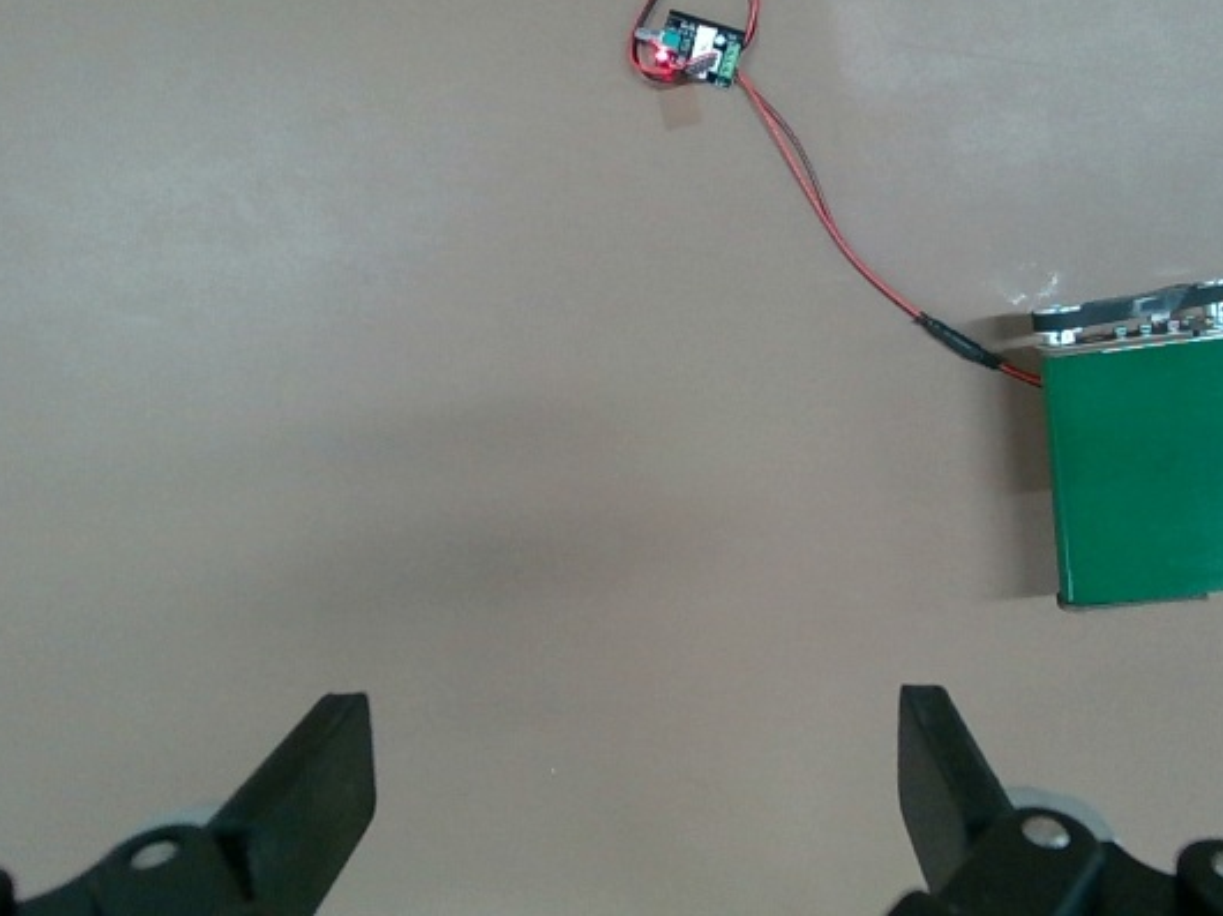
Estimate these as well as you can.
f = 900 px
Tip to tip, the small circuit board seen at (702,49) measures about 56 millimeters.
In camera coordinates, the small circuit board seen at (702,49) has a depth of 542 millimeters.
Measured across, the small circuit board seen at (702,49) comes to 34 millimeters.
